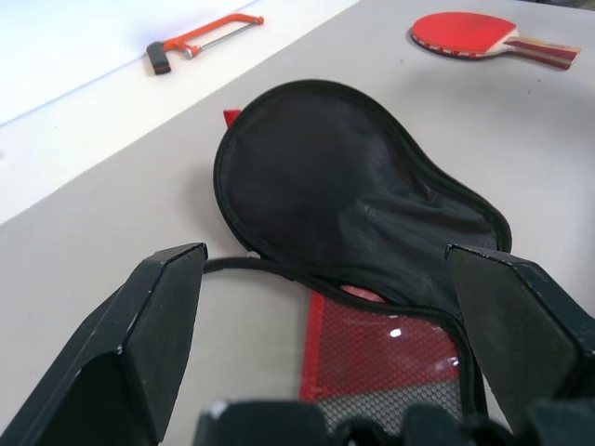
Q1. How far away does the surface at (x=493, y=268) sit from the point where this was shot?
A1. 8.2 cm

Q2. How far away does the surface at (x=165, y=411) sit from the point where this was shot?
A2. 7.1 cm

Q3. How far away does the surface at (x=503, y=349) sit from the point where this was shot?
A3. 7.8 cm

Q4. How far away does the surface at (x=109, y=306) sit from the point where this was shot?
A4. 6.8 cm

Q5. How far away does the surface at (x=456, y=62) sit from the point where this was shot?
A5. 56.1 cm

